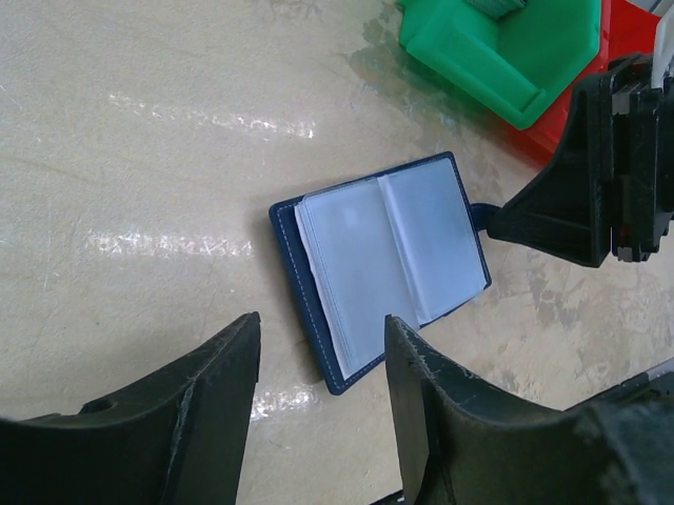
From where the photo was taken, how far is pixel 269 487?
203 millimetres

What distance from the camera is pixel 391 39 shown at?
0.275 meters

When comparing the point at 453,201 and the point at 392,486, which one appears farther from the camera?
the point at 453,201

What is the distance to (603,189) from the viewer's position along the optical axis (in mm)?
208

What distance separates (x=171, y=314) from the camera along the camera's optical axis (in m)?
0.184

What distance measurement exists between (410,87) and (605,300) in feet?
1.011

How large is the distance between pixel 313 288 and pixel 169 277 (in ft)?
0.222

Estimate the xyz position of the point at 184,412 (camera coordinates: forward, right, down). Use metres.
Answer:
(0.074, -0.029, 0.029)

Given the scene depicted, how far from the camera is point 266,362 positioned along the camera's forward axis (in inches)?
8.17

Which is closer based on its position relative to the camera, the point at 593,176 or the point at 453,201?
the point at 593,176

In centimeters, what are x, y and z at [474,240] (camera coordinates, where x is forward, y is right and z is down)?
(28.6, 9.1, -1.1)

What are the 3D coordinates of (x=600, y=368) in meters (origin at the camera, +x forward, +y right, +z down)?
(0.403, 0.255, 0.112)

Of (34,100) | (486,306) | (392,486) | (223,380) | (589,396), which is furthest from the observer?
(589,396)

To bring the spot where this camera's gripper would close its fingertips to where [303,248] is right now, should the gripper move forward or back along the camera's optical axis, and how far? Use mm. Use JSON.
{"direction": "forward", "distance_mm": 55}

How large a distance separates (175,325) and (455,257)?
0.177 m

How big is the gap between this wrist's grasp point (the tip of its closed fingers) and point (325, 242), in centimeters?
7.0

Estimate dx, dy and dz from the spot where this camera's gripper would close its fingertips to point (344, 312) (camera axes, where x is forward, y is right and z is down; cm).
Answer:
(6.7, 0.9, 0.5)

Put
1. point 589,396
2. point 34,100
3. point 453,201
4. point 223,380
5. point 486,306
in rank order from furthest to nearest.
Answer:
point 589,396 > point 486,306 > point 453,201 > point 34,100 > point 223,380

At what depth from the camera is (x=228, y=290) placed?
0.199 meters

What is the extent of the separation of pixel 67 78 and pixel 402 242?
183mm

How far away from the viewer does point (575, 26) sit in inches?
11.10

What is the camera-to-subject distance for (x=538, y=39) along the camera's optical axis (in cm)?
30.5

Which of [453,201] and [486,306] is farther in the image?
[486,306]

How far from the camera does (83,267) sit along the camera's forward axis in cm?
16.6

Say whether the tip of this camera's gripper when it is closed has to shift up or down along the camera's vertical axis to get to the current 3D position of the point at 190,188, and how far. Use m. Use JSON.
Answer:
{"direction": "up", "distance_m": 0.056}

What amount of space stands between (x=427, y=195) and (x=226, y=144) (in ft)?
0.418
